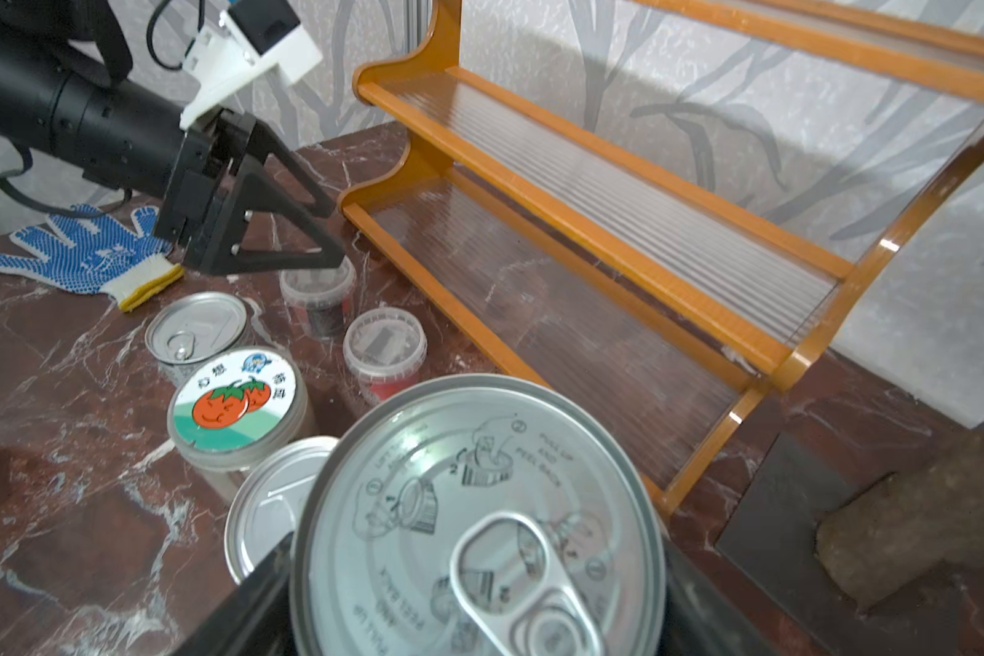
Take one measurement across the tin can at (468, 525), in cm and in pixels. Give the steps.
Physical span ≈ 7.6 cm
Opposite edges: (299, 525), (658, 525)
Span in the image = 658 − 299 = 359 px
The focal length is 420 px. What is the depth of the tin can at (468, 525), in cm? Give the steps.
Distance = focal length × physical span / span in the image = 420 × 7.6 / 359 = 8.9 cm
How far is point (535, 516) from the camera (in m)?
0.09
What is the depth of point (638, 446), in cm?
37.5
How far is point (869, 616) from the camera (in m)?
0.30
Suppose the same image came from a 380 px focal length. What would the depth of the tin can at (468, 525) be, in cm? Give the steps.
Distance = focal length × physical span / span in the image = 380 × 7.6 / 359 = 8.0 cm
